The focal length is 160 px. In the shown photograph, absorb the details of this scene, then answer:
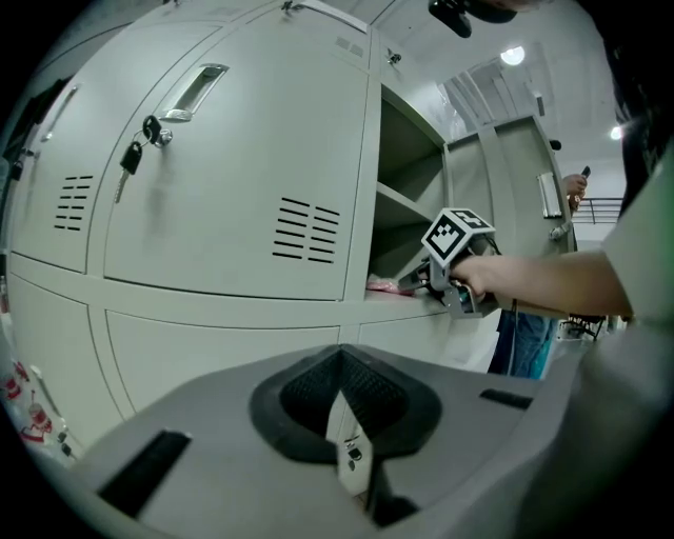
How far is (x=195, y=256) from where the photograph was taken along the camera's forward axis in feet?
0.36

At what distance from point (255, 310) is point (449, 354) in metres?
0.47

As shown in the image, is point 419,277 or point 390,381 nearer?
point 390,381

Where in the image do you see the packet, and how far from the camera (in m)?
(387, 285), 0.344 m

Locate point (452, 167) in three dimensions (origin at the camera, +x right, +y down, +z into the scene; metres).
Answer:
(0.296, -0.262, 0.319)

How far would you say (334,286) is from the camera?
17.8 centimetres

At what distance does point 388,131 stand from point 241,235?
457mm

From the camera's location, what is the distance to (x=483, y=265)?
0.18 m

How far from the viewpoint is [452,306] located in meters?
0.22

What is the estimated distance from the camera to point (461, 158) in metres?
0.29

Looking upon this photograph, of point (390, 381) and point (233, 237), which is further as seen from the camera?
point (233, 237)

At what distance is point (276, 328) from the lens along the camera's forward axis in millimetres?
149

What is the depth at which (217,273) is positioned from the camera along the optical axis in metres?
0.12

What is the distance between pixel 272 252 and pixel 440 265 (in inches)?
8.88

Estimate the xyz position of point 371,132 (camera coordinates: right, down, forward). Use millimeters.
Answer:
(49, -204, 192)

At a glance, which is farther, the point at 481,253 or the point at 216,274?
the point at 481,253

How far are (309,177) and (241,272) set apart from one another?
0.12 meters

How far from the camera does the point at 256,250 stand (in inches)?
5.38
